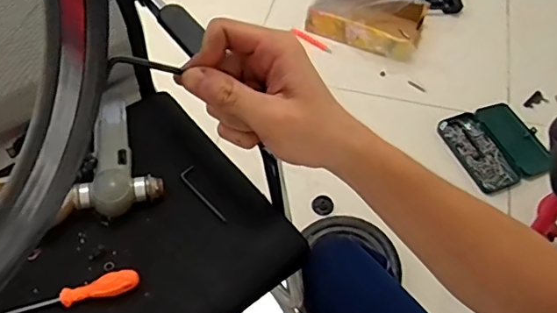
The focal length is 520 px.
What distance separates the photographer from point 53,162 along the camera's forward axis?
0.292m

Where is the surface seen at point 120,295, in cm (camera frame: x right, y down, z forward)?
(-22.2, 19.6, 73.1)

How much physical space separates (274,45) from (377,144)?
0.099 metres

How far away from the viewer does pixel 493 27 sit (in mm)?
1655

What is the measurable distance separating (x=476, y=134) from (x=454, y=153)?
89 mm

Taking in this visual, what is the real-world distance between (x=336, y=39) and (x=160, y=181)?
999 mm

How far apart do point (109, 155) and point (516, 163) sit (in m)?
1.039

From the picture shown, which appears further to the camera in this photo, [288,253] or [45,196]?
[288,253]

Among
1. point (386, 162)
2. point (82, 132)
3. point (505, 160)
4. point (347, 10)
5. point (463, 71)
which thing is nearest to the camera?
point (82, 132)

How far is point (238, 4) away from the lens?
2.081 metres

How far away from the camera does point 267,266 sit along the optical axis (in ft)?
2.526

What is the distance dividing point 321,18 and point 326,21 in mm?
20

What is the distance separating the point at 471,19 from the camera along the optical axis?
1.639m

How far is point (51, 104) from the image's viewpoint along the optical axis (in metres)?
0.284

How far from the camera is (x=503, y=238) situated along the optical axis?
375mm

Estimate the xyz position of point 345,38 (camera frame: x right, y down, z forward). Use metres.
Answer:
(0.209, -0.374, 1.649)

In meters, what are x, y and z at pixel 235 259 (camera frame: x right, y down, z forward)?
(-0.064, 0.152, 0.767)

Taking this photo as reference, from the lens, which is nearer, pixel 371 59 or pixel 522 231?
pixel 522 231

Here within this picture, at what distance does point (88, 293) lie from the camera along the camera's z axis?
72.5cm

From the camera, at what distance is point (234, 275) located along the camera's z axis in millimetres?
756

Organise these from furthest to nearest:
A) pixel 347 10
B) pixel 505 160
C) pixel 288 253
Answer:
1. pixel 347 10
2. pixel 505 160
3. pixel 288 253

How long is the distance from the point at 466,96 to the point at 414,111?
187 millimetres

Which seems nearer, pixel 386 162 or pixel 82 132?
pixel 82 132
